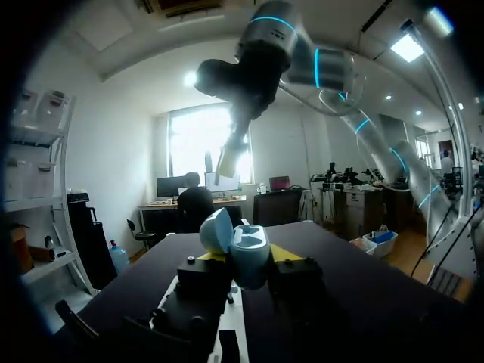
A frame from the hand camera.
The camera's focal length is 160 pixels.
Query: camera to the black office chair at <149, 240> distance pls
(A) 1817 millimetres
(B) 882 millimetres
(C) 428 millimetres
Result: (A)
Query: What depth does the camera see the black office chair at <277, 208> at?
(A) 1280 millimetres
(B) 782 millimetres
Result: (A)
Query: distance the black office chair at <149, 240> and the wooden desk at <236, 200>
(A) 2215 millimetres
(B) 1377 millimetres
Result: (B)
